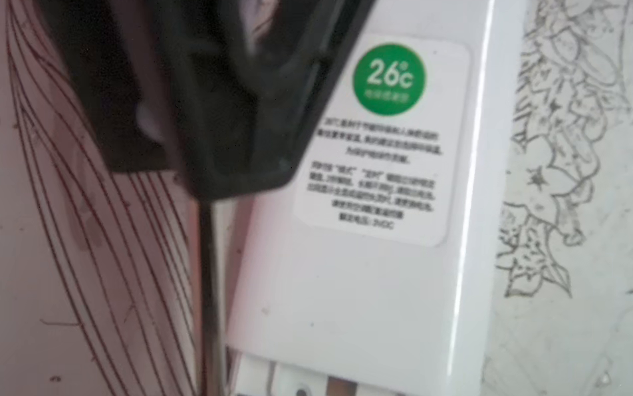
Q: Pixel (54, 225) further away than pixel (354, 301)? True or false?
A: true
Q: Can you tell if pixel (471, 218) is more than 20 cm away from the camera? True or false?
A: false
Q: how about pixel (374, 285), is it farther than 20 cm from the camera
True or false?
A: false
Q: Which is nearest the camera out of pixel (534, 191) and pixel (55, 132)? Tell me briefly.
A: Pixel (534, 191), by the look of it.
